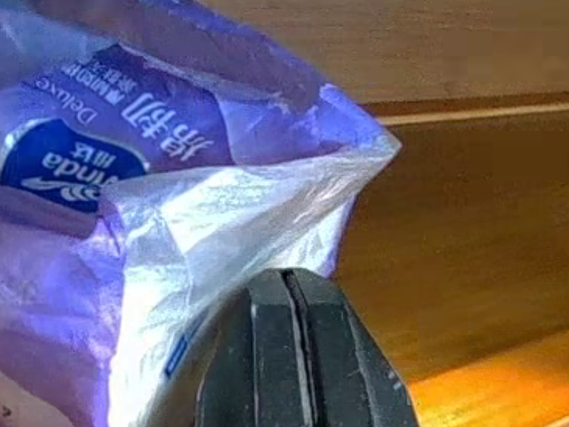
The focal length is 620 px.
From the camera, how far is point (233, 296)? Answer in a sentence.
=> It's 0.098 meters away.
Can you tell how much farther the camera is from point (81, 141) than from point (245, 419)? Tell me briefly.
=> Roughly 0.030 meters farther from the camera.
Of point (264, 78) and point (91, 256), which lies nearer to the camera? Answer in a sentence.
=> The nearer one is point (91, 256).
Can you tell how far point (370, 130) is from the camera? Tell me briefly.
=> Approximately 0.124 meters.
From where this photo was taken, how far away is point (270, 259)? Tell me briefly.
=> Looks like 0.108 meters.
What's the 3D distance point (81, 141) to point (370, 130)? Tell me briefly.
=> 0.055 meters or so.
